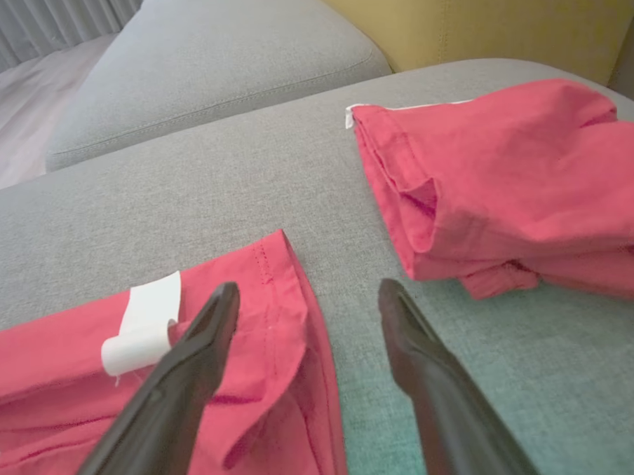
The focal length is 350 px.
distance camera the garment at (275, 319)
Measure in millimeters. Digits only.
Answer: 146
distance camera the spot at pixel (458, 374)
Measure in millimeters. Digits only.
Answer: 72
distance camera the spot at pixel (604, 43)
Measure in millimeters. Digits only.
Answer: 483
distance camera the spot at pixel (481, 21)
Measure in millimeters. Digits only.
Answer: 435
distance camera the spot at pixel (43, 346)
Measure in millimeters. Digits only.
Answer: 148
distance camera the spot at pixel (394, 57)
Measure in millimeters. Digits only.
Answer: 549
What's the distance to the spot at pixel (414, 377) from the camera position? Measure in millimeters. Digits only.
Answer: 77
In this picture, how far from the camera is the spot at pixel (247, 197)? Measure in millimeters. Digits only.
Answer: 227
